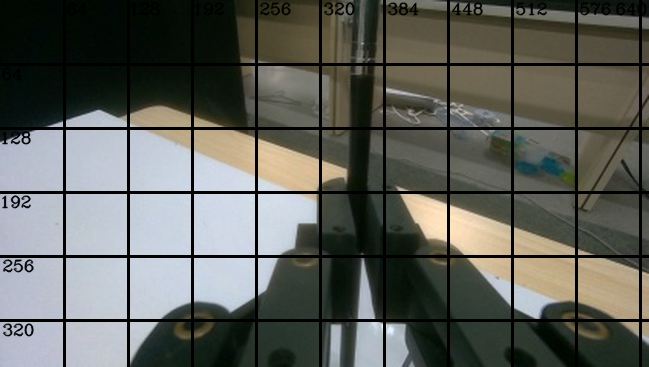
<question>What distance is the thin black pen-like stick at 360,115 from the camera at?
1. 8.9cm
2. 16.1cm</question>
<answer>1. 8.9cm</answer>
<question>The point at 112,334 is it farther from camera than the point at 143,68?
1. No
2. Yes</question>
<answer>1. No</answer>
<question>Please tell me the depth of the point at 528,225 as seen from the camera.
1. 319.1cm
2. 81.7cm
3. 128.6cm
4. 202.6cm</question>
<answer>3. 128.6cm</answer>
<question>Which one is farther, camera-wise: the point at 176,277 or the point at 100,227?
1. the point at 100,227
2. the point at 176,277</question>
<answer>1. the point at 100,227</answer>
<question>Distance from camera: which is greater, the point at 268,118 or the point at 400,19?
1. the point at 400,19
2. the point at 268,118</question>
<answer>2. the point at 268,118</answer>
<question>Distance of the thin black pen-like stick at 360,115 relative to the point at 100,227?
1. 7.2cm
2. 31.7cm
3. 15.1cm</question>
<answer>2. 31.7cm</answer>
